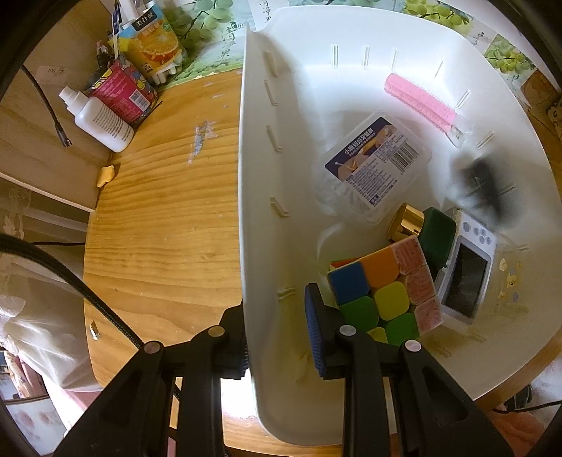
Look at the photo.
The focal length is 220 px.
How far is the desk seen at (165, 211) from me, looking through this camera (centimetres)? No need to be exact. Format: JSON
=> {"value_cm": 19}
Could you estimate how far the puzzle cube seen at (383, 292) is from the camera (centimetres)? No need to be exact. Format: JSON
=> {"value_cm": 10}
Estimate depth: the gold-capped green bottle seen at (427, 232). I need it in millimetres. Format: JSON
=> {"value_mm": 116}
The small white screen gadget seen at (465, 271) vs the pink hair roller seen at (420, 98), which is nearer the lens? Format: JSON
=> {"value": "small white screen gadget"}
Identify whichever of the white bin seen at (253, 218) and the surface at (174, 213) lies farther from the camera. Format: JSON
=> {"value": "surface at (174, 213)"}
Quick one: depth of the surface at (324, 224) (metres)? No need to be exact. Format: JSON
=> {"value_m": 0.16}
